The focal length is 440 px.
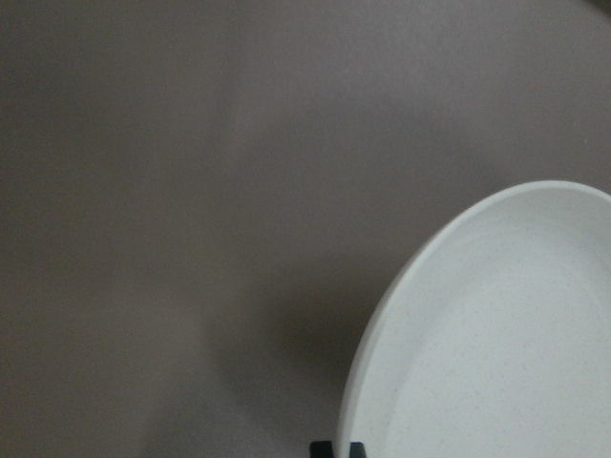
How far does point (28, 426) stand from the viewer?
0.18 m

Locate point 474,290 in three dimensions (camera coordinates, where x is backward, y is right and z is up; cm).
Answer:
(-18.7, 7.1, -2.5)

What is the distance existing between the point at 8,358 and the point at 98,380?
37 millimetres

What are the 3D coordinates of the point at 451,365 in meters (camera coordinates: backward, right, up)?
(-0.182, 0.060, -0.055)

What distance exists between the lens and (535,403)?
19.8 cm

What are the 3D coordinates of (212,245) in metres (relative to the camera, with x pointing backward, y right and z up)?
(-0.207, -0.044, -0.007)

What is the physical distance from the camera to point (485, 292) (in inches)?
7.44

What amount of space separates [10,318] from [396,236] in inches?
7.12

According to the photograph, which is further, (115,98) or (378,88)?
(378,88)

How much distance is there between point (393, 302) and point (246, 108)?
0.377 feet

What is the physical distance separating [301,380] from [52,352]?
112 mm

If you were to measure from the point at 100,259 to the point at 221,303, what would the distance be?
0.06 m

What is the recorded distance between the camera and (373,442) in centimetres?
16.7

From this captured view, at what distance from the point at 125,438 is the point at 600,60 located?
340 mm

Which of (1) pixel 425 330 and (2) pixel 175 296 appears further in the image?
(2) pixel 175 296

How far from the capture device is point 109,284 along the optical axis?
7.64 inches

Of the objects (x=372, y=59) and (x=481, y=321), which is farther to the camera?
(x=372, y=59)

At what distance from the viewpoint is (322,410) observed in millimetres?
221

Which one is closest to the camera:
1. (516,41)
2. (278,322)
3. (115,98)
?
(115,98)

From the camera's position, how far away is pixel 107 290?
19.4 centimetres

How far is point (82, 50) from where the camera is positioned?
0.19 meters

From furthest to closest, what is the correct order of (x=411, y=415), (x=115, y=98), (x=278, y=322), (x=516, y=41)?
(x=516, y=41), (x=278, y=322), (x=115, y=98), (x=411, y=415)

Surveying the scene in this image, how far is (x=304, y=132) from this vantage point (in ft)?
0.72
